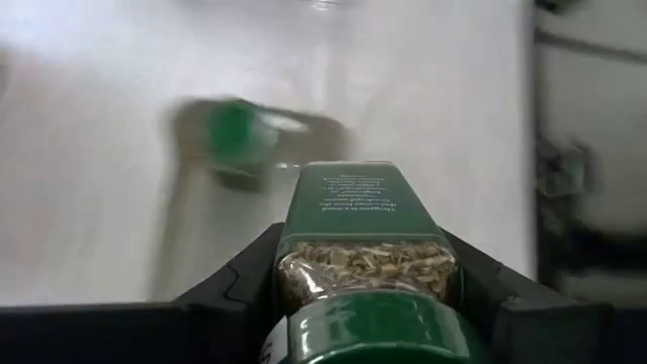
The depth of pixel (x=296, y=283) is 0.070 m.
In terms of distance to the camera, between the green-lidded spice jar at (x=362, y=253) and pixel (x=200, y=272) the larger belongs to pixel (x=200, y=272).
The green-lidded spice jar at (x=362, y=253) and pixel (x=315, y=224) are 0.016 m apart.
